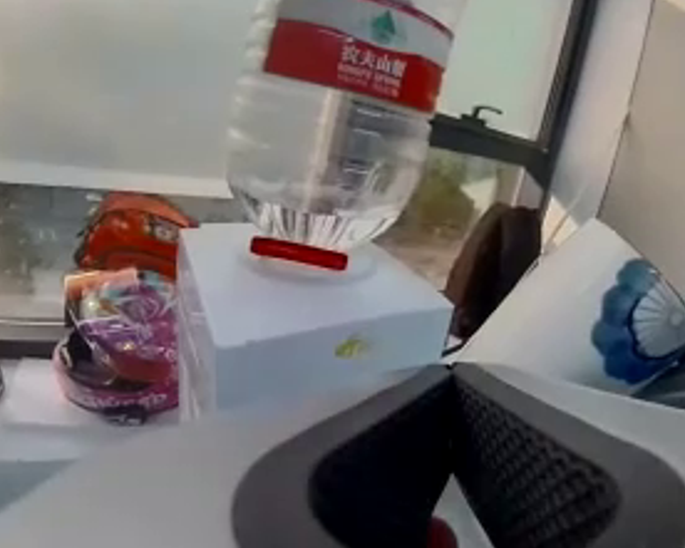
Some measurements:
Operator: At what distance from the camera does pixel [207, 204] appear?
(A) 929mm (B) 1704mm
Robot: (A)
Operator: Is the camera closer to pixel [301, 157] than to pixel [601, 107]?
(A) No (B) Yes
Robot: (B)
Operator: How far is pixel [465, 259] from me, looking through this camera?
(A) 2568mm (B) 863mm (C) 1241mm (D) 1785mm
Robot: (C)
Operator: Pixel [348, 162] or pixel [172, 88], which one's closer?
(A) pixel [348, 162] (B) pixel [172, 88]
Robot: (A)
